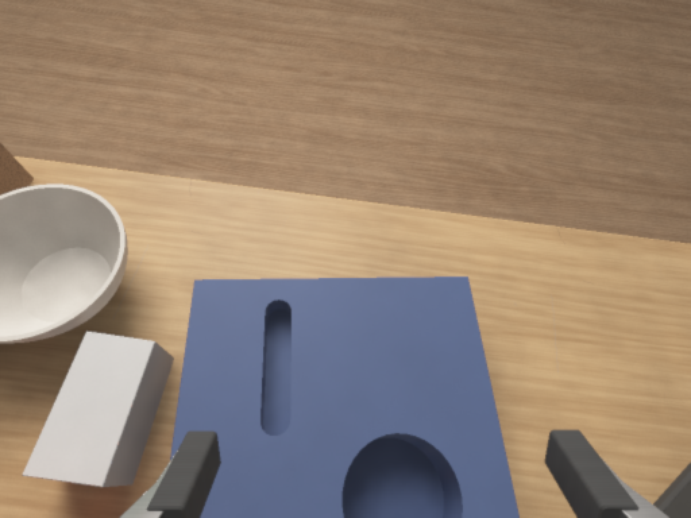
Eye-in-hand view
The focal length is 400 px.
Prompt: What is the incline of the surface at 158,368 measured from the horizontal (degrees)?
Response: 90

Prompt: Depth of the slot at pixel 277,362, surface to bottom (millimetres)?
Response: 14

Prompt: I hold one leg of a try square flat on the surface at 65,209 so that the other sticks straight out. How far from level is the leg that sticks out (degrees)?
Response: 27

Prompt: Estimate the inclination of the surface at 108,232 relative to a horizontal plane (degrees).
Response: 59

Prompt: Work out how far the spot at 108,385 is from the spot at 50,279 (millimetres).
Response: 95

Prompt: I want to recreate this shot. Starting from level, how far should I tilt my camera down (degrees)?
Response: 62

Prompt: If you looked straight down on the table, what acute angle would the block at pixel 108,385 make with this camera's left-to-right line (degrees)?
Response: 83

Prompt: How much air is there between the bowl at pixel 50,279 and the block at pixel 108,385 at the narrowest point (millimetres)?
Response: 8

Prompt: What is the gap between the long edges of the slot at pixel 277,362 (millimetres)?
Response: 14

